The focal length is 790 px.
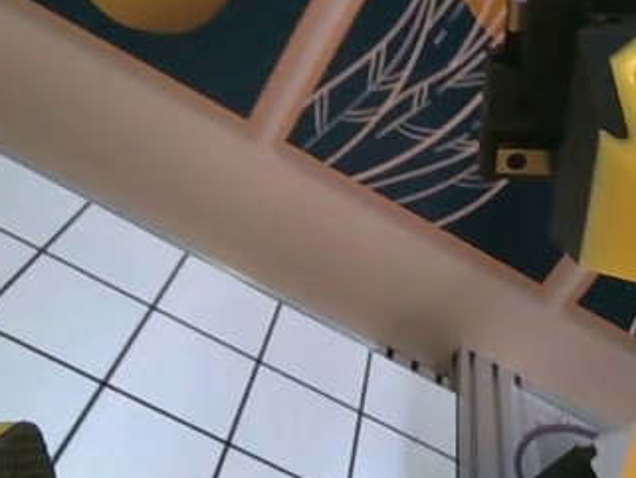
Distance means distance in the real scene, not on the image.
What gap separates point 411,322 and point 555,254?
175 millimetres

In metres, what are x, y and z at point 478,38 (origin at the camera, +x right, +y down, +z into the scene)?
(0.151, -0.188, 0.715)

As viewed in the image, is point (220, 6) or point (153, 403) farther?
point (220, 6)

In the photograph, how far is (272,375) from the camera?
0.69 meters

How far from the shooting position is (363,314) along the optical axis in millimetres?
871

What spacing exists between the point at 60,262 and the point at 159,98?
8.15 inches

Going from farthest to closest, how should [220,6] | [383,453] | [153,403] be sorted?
[220,6]
[383,453]
[153,403]

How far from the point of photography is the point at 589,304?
824 millimetres

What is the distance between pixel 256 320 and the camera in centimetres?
73.9

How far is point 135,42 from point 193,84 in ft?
0.22

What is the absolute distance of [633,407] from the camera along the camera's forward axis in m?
0.87

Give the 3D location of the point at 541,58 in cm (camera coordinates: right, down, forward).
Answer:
(6.1, -4.9, 20.7)

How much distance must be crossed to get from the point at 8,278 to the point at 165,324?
125mm

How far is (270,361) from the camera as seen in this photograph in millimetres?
700

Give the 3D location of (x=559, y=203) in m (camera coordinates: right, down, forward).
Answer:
(0.062, -0.009, 0.195)

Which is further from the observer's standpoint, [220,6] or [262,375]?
[220,6]

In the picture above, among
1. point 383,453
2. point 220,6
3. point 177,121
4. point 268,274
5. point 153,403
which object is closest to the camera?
point 153,403

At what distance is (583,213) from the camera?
17.0 cm

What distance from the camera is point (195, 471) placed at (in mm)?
573

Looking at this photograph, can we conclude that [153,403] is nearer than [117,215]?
Yes

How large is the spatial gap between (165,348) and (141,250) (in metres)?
0.12

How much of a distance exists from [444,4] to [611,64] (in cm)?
56.8

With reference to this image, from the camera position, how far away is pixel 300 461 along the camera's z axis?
62.7 centimetres
